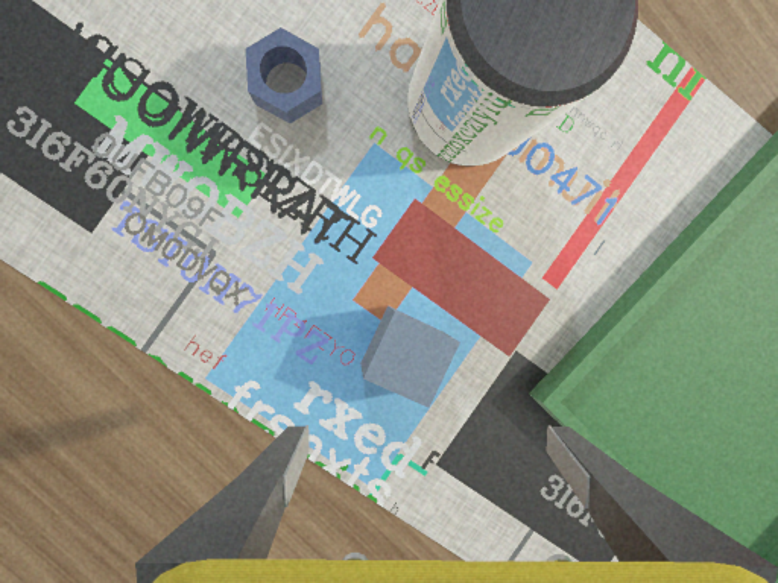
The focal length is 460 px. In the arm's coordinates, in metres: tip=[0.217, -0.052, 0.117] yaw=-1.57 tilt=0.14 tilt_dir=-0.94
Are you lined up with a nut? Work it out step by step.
Nut: pixel (274, 56)
Spot straight below the gripper: (395, 373)
Offset right in the image ≈ -0.064 m
Offset up in the image ≈ 0.172 m
Image right, in the arm's axes = (cos(yaw), sin(yaw)) = (cos(-1.57), sin(-1.57)) = (0.001, -1.000)
Image up, in the arm's axes = (-sin(yaw), cos(yaw)) = (1.000, 0.001)
Move = offset right × image right + offset up × image up = -0.064 × (0.001, -1.000) + 0.172 × (1.000, 0.001) = (0.172, 0.064) m
Target = tip + move = (0.217, -0.052) + (0.172, 0.064) = (0.389, 0.012) m
Distance to move = √(0.172² + 0.064²) = 0.184 m
Lined up (within 0.02 m)? 0.184 ≥ 0.02, so no
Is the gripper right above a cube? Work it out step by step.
Cube: pixel (407, 357)
Spot straight below the gripper: (395, 373)
Offset right in the image ≈ 0.006 m
Offset up in the image ≈ 0.009 m
Image right, in the arm's axes = (cos(yaw), sin(yaw)) = (cos(-1.57), sin(-1.57)) = (0.001, -1.000)
Image up, in the arm's axes = (-sin(yaw), cos(yaw)) = (1.000, 0.001)
Move = offset right × image right + offset up × image up = 0.006 × (0.001, -1.000) + 0.009 × (1.000, 0.001) = (0.009, -0.006) m
Target = tip + move = (0.217, -0.052) + (0.009, -0.006) = (0.226, -0.058) m
Distance to move = √(0.009² + (-0.006)²) = 0.011 m
Lined up (within 0.02 m)? 0.011 < 0.02, so yes
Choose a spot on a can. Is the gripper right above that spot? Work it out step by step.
Can: pixel (511, 70)
Spot straight below the gripper: (395, 373)
Offset right in the image ≈ 0.034 m
Offset up in the image ≈ 0.127 m
Image right, in the arm's axes = (cos(yaw), sin(yaw)) = (cos(-1.57), sin(-1.57)) = (0.001, -1.000)
Image up, in the arm's axes = (-sin(yaw), cos(yaw)) = (1.000, 0.001)
Move = offset right × image right + offset up × image up = 0.034 × (0.001, -1.000) + 0.127 × (1.000, 0.001) = (0.127, -0.034) m
Target = tip + move = (0.217, -0.052) + (0.127, -0.034) = (0.344, -0.086) m
Distance to move = √(0.127² + (-0.034)²) = 0.131 m
Lined up (within 0.02 m)? 0.131 ≥ 0.02, so no
